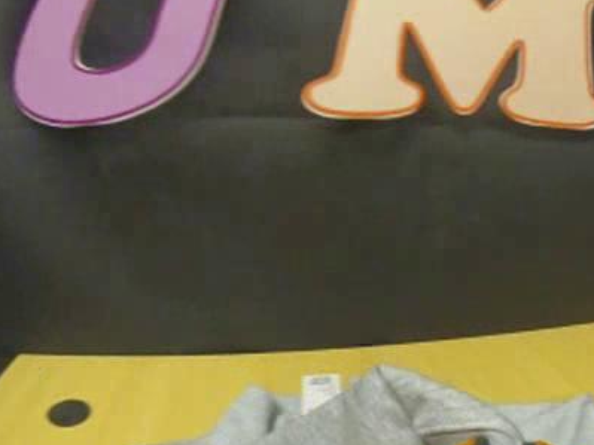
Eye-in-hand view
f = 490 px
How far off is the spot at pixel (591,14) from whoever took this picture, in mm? It's 439 mm away.
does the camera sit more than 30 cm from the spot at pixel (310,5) Yes
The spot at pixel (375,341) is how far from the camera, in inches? 21.4 in or so.
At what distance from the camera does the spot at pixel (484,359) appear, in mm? Its depth is about 501 mm.
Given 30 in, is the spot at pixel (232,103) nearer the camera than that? Yes
